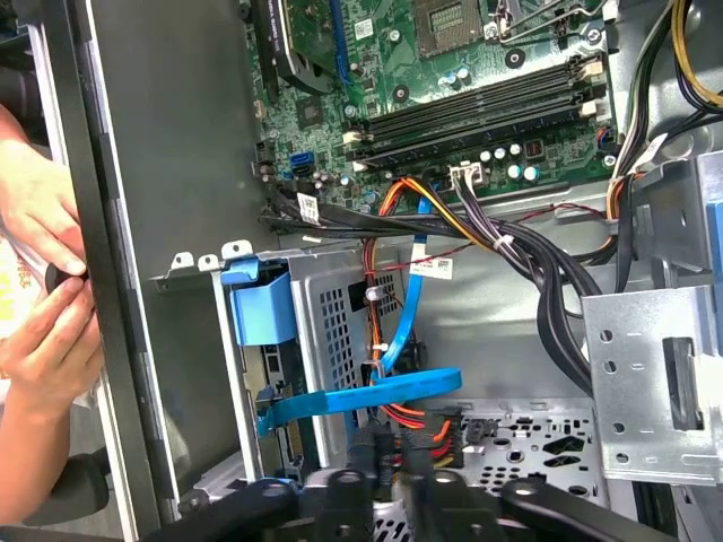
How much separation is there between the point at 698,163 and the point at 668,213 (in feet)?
0.133

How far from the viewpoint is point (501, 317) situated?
0.309 metres

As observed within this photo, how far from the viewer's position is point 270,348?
20.5 cm

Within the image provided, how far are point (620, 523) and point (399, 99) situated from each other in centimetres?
27.5

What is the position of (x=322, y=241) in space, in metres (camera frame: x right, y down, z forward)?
(-0.024, -0.023, 0.294)

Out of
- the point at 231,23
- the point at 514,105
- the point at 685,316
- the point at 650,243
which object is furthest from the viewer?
the point at 231,23

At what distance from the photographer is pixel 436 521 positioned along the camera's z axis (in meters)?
0.091

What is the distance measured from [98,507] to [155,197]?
1.928ft

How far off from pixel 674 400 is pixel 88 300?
463mm

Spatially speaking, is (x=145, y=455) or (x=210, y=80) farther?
(x=210, y=80)

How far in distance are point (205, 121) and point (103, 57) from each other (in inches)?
3.40

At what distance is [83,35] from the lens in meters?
0.212

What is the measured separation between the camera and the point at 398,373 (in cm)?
28.1

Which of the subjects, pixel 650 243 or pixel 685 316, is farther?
pixel 650 243

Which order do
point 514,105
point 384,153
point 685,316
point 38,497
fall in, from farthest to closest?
point 38,497, point 384,153, point 514,105, point 685,316

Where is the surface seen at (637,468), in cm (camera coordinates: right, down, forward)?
(8.8, 6.1, 14.0)

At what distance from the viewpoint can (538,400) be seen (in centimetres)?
30.6

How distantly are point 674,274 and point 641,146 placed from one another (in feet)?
0.394

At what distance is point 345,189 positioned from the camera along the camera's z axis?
0.328 metres

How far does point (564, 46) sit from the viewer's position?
0.855 feet

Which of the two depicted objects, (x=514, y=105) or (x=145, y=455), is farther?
(x=514, y=105)

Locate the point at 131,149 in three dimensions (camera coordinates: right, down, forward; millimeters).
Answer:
(-115, -64, 226)

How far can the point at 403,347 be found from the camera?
0.291m
